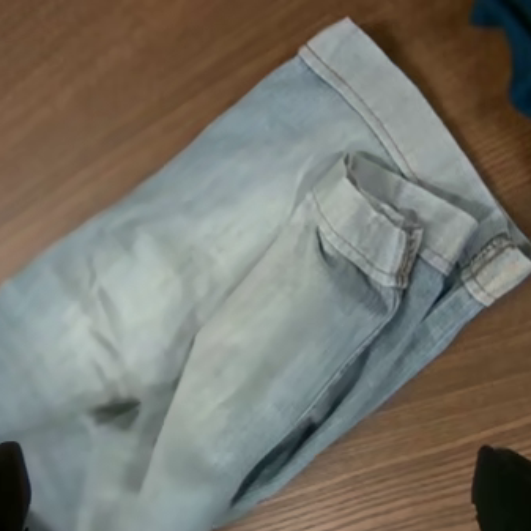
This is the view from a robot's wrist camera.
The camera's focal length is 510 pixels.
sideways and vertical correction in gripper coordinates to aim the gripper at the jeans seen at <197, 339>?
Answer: Left by 4.2 centimetres, down by 9.8 centimetres
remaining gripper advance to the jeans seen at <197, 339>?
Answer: 21.0 centimetres
